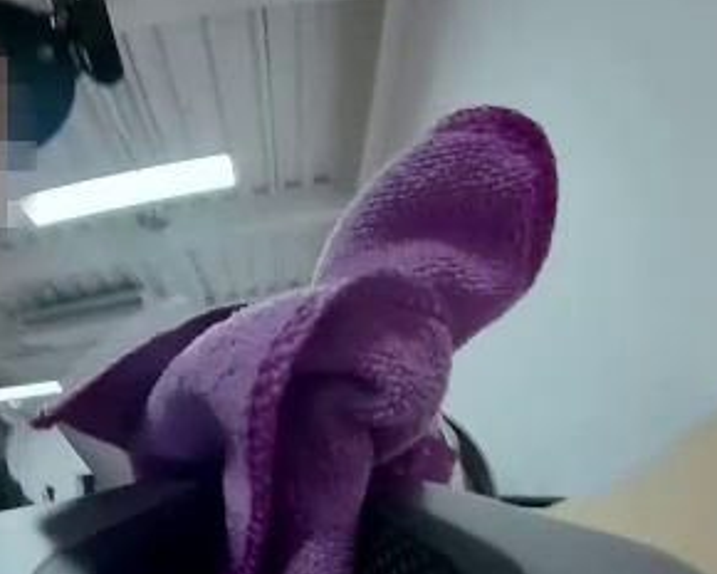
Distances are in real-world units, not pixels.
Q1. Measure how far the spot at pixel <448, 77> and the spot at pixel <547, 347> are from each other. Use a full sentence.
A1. distance from the spot at pixel <448, 77> to the spot at pixel <547, 347> is roughly 3.5 ft

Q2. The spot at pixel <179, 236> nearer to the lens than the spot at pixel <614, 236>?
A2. no

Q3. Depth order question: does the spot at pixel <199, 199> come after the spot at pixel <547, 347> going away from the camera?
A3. yes

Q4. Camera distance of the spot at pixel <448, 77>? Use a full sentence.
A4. The spot at pixel <448, 77> lies at roughly 4.5 ft from the camera.

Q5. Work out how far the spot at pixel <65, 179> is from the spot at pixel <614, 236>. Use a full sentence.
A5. Between the spot at pixel <65, 179> and the spot at pixel <614, 236>, the distance is 9.0 ft.

